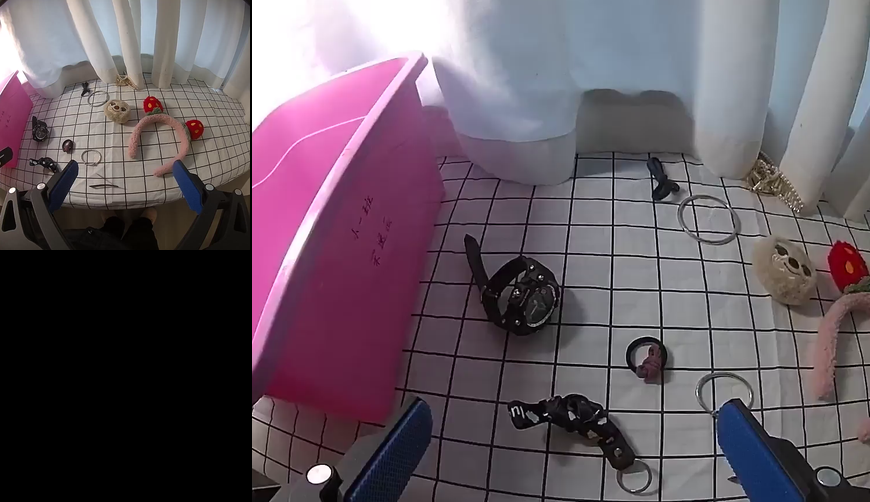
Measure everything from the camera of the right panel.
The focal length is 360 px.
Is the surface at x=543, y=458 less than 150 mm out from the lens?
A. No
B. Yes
A
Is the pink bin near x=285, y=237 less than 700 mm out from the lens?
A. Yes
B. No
A
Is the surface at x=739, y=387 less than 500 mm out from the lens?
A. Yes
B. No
A
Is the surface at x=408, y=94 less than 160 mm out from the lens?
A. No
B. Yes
A
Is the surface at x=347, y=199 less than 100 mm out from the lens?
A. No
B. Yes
A
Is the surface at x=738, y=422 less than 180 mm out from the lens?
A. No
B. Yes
B
